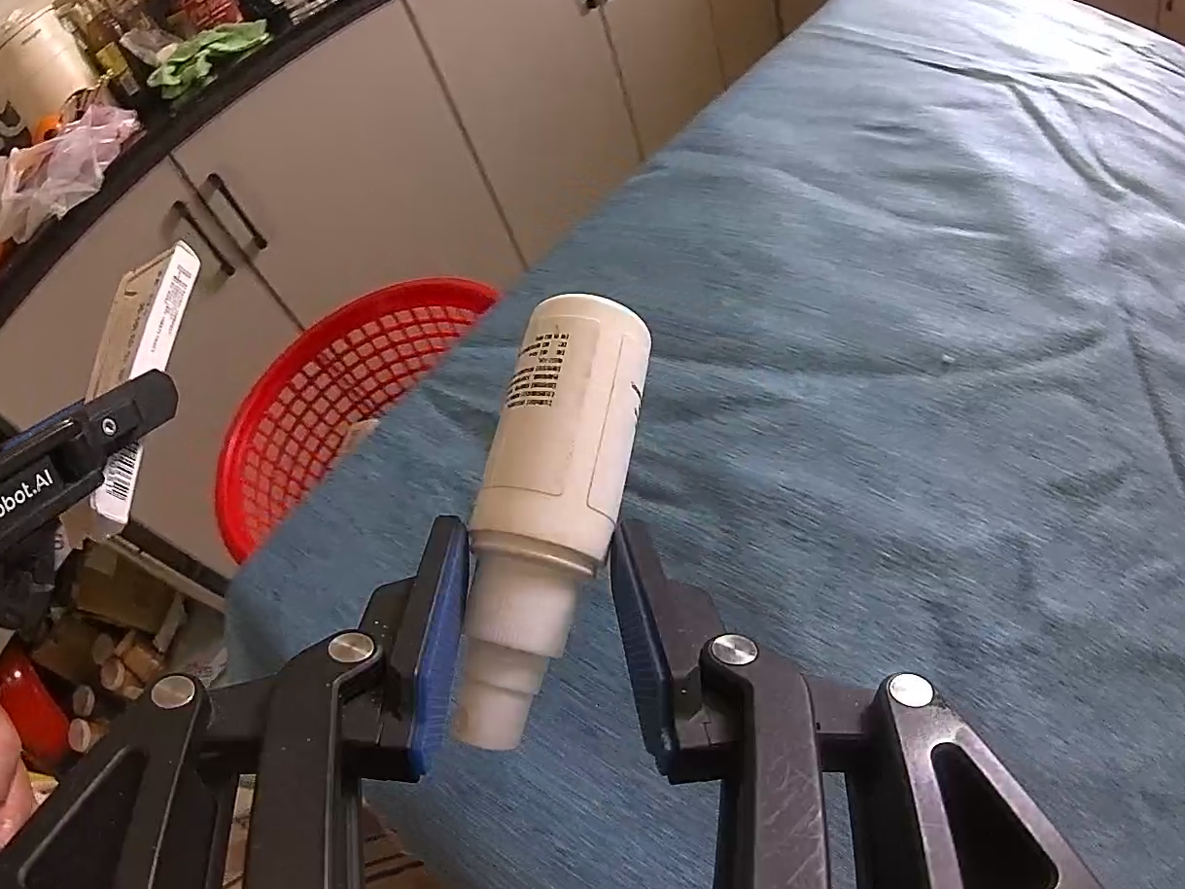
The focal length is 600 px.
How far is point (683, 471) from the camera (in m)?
0.162
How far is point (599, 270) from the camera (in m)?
0.222
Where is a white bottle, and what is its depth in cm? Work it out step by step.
Pixel: (546, 508)
Edge pixels: (476, 504), (608, 542)
Span in the image = sqrt((608 - 476)^2 + (542 - 504)^2) = 137 px
True span: about 2.7 cm
Distance from the camera = focal length * true span / span in the image = 600 * 2.7 / 137 = 11.8 cm
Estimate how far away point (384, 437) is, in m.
0.205
